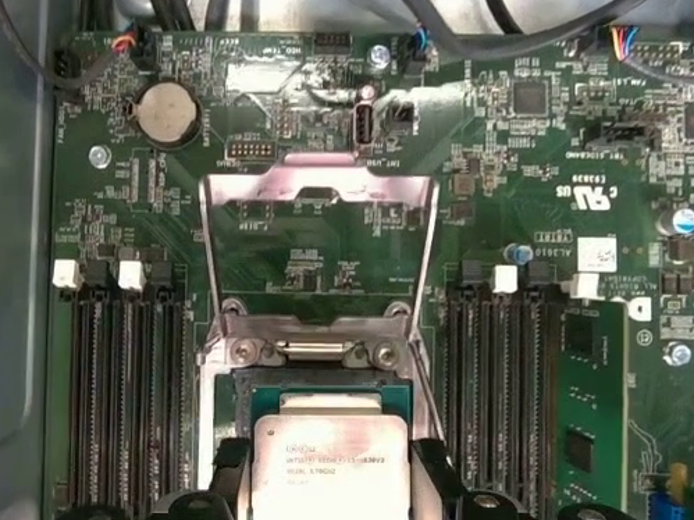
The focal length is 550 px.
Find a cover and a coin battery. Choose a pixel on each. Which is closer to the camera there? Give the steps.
Cover: pixel (316, 175), depth ≈ 13.9 cm
Coin battery: pixel (166, 114), depth ≈ 18.3 cm
Depths: 13.9 < 18.3
Closer to the camera: cover
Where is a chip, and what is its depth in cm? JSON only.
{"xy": [330, 498], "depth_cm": 15.2}
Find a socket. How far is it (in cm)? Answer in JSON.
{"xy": [232, 403], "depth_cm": 18.1}
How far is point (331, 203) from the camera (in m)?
0.19
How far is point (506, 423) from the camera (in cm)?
17.9
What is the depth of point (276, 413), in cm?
15.6
